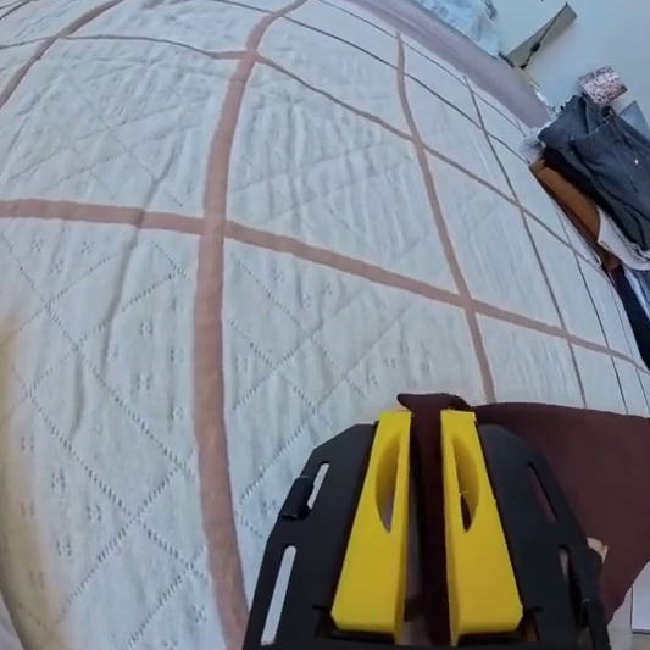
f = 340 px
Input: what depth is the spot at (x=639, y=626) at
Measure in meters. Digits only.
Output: 1.041
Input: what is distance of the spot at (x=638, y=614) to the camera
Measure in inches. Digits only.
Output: 43.5
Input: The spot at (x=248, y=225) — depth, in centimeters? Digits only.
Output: 21.0
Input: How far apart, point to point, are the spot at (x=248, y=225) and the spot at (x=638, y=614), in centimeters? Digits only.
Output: 318.2
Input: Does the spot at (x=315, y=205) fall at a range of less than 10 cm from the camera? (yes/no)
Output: No
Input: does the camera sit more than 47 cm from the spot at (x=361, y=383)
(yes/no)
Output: No
